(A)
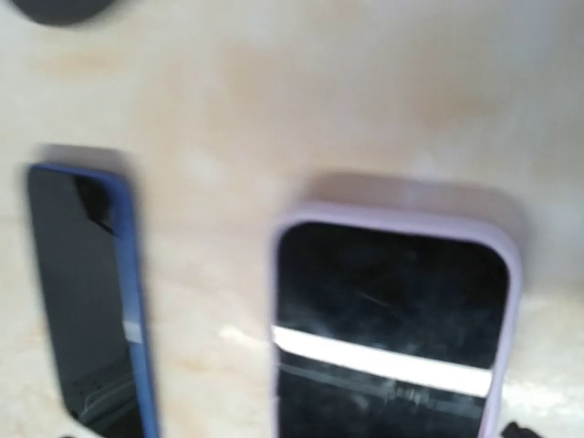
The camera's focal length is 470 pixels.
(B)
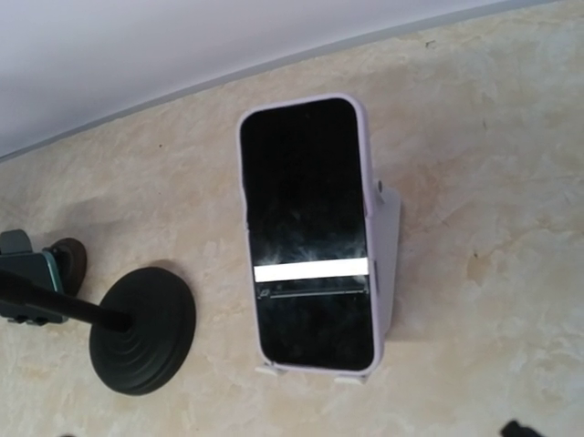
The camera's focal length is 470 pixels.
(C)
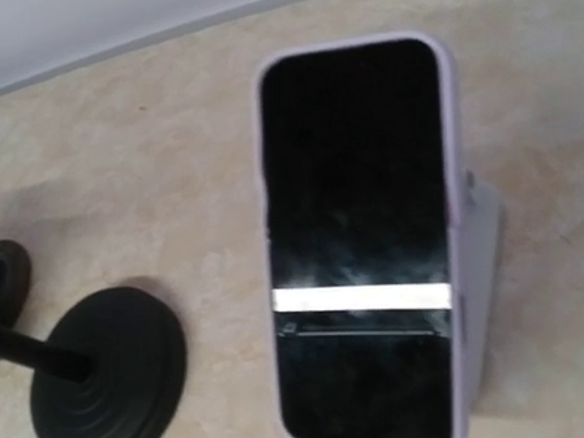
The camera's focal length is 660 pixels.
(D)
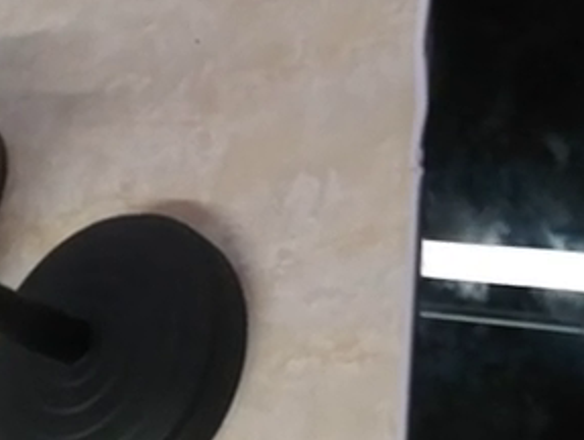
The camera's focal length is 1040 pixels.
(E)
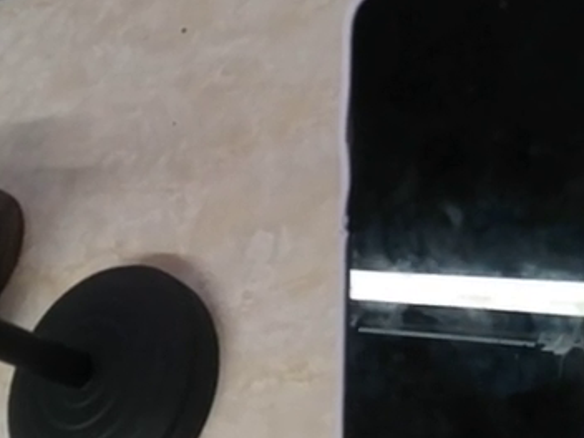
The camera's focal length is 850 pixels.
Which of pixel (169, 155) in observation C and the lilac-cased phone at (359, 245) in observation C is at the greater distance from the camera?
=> pixel (169, 155) in observation C
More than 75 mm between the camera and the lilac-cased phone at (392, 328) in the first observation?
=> yes
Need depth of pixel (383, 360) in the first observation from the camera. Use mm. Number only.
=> 136
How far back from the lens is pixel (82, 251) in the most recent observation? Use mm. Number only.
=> 429
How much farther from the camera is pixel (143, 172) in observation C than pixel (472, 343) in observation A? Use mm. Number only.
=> 332
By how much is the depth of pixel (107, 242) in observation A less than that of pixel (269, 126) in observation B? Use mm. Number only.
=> 73
